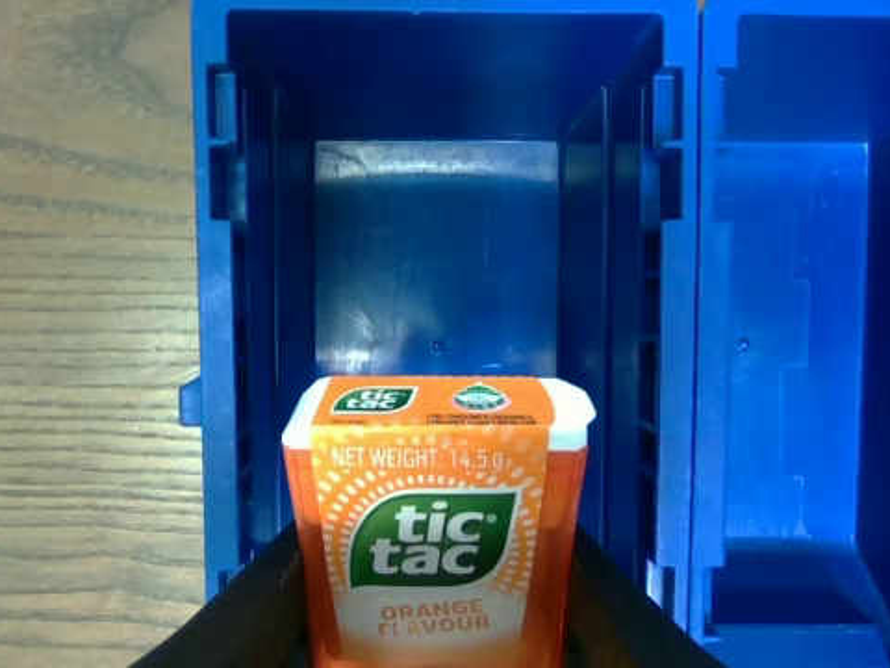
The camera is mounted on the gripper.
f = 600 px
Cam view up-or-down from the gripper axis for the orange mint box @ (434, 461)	Up
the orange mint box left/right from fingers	Right 0.2 cm
